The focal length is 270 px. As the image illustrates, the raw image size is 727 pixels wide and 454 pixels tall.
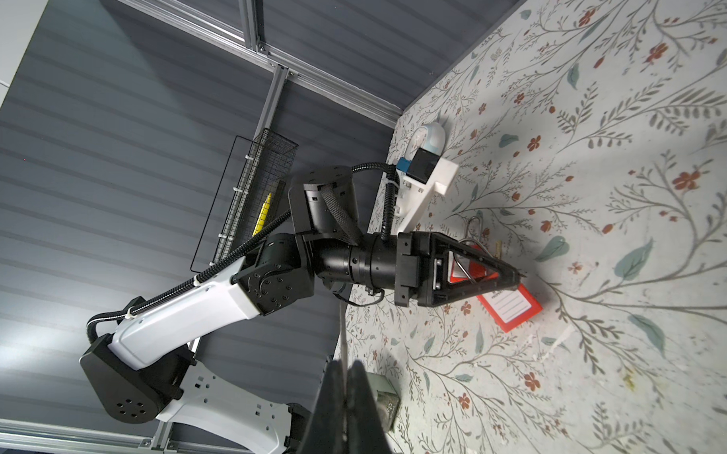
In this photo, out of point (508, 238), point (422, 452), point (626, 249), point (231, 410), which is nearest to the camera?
point (626, 249)

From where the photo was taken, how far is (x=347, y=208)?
0.891 ft

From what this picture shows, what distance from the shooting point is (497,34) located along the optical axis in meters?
0.453

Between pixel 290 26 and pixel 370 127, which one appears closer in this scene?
pixel 290 26

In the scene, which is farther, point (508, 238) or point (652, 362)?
point (508, 238)

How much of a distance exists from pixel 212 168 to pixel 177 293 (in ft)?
1.594

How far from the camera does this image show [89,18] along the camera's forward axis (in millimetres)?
619

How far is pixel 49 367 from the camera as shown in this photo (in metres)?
0.591

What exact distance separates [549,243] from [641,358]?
0.341ft

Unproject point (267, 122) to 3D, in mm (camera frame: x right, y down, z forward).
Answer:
(-273, -278, 741)

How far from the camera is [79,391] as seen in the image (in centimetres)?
60.9

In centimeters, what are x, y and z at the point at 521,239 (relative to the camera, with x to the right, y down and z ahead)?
(17.0, 1.3, 30.2)

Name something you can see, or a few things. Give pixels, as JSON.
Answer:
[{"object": "key", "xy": [342, 329]}]

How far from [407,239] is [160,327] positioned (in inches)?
11.68

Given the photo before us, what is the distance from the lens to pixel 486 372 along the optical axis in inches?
11.59

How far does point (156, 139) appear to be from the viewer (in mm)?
663

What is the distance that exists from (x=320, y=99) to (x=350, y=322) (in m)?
0.617

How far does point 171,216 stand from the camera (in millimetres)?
672
